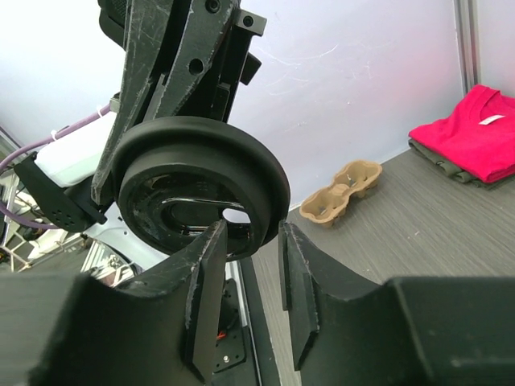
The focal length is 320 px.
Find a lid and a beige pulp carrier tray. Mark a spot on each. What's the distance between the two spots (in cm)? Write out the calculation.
Lid: pixel (197, 181), depth ≈ 13.7 cm
Beige pulp carrier tray: pixel (342, 193), depth ≈ 70.1 cm
Difference in the image plane ≈ 21.3 cm
Depth difference = 70.1 - 13.7 = 56.4 cm
Total distance = sqrt(difference in the image plane^2 + depth difference^2) = sqrt(21.3^2 + 56.4^2) = 60.3 cm
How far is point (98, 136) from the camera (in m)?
0.357
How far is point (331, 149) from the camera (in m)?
0.823
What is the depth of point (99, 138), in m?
0.357
